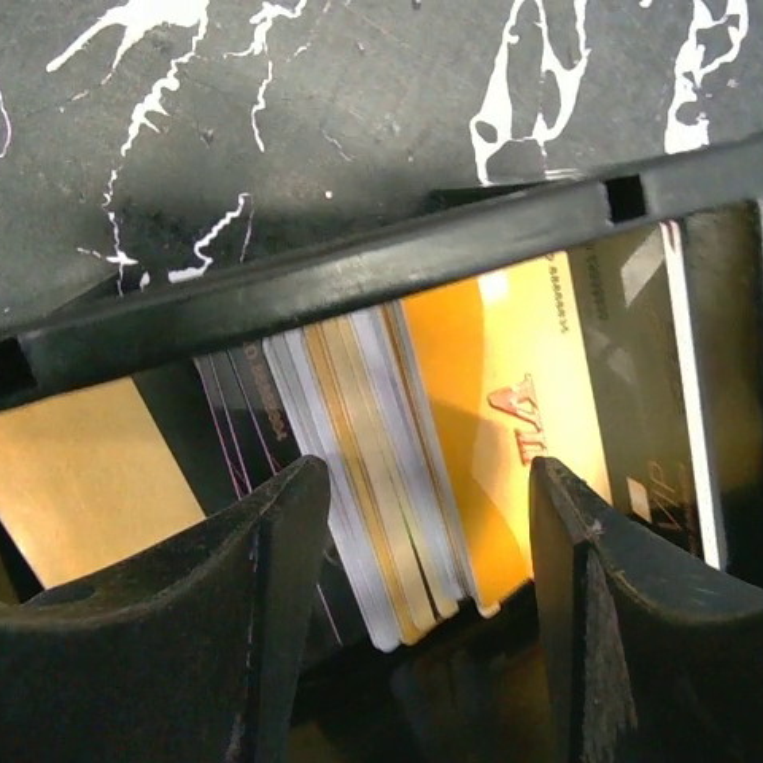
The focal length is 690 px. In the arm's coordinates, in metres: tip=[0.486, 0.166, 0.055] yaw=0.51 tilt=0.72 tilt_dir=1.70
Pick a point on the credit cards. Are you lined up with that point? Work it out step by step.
Credit cards: pixel (387, 426)
Where the gripper would land, going straight down: (409, 454)
Error right in the image: about -0.005 m
Error up in the image: about 0.007 m
Image right, in the arm's axes = (cos(yaw), sin(yaw)) = (cos(0.51), sin(0.51)) = (0.873, 0.488)
Image up, in the arm's axes = (-sin(yaw), cos(yaw)) = (-0.488, 0.873)
Move = error right * image right + error up * image up = -0.005 * (0.873, 0.488) + 0.007 * (-0.488, 0.873) = (-0.008, 0.004) m
Goal = tip + move = (0.486, 0.166) + (-0.008, 0.004) = (0.478, 0.170) m
Distance to move = sqrt((-0.008)^2 + 0.004^2) = 0.009 m
Lined up (within 0.02 m)? 0.009 < 0.02, so yes
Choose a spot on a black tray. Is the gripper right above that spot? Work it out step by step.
Black tray: pixel (390, 263)
Where the gripper would land, going straight down: (409, 454)
Error right in the image: about -0.016 m
Error up in the image: about 0.046 m
Image right, in the arm's axes = (cos(yaw), sin(yaw)) = (cos(0.51), sin(0.51)) = (0.873, 0.488)
Image up, in the arm's axes = (-sin(yaw), cos(yaw)) = (-0.488, 0.873)
Move = error right * image right + error up * image up = -0.016 * (0.873, 0.488) + 0.046 * (-0.488, 0.873) = (-0.036, 0.032) m
Goal = tip + move = (0.486, 0.166) + (-0.036, 0.032) = (0.450, 0.198) m
Distance to move = sqrt((-0.036)^2 + 0.032^2) = 0.048 m
Lined up (within 0.02 m)? 0.048 >= 0.02, so no
